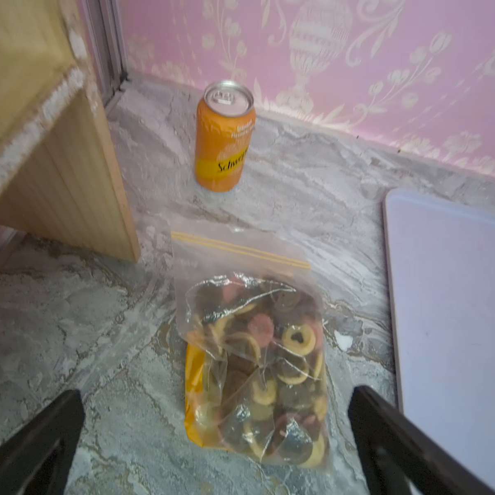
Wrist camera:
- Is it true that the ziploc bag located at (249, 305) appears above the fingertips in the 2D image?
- Yep
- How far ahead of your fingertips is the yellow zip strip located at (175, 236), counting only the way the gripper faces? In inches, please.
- About 9.6 in
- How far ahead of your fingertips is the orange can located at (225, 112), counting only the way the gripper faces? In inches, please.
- About 9.6 in
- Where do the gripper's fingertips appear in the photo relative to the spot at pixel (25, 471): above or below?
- Above
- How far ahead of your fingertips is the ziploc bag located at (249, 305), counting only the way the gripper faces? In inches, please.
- About 6.1 in
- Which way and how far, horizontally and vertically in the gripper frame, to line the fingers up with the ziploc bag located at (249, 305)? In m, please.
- Right 0.032 m; down 0.085 m
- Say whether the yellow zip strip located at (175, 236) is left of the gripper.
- Yep
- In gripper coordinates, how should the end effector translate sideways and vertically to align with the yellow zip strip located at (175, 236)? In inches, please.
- Left 2.0 in; down 2.3 in
